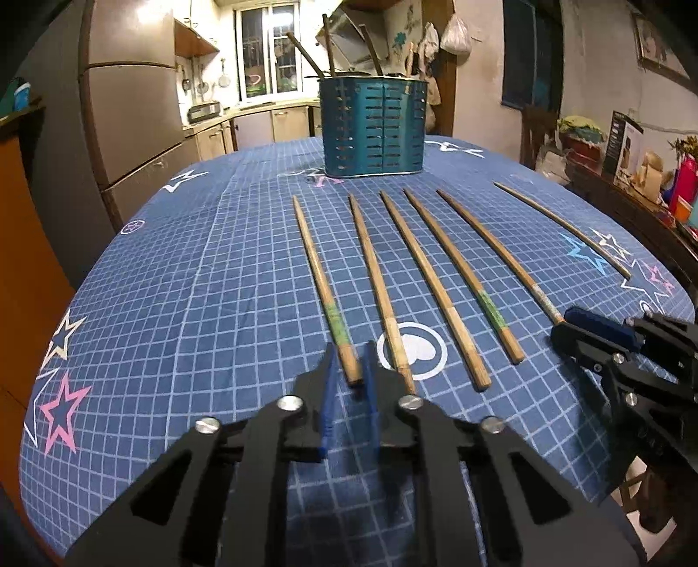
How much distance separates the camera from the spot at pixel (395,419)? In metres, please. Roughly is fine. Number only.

0.07

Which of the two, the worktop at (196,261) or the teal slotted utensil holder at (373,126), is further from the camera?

teal slotted utensil holder

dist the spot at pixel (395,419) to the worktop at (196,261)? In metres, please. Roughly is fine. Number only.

0.20

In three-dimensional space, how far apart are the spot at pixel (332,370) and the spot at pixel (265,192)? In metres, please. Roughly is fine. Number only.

0.28

